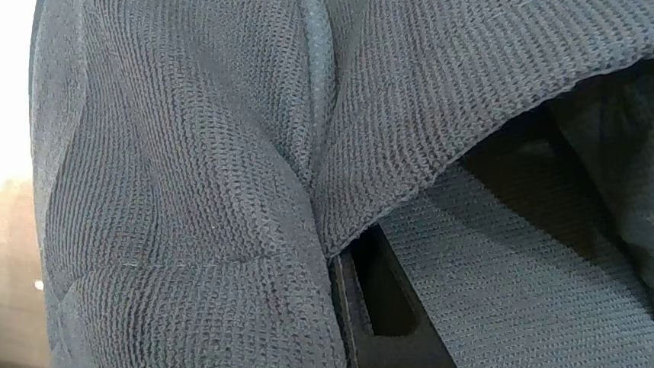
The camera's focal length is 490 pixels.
> Say the depth of pixel (11,172).
[1] 1.049m
[2] 0.505m
[2]
> Say the depth of pixel (12,52).
[1] 1.082m
[2] 0.512m
[2]
> Say the depth of pixel (0,132).
[1] 1.503m
[2] 0.505m
[3] 0.871m
[2]
> Say the depth of pixel (0,44).
[1] 0.075m
[2] 0.269m
[3] 0.510m
[4] 0.142m
[3]
> Say the depth of pixel (0,68).
[1] 0.508m
[2] 0.782m
[1]
> For the log: distance between pixel (12,52) and pixel (11,172)?
[1] 0.134m
[2] 0.077m
[1]
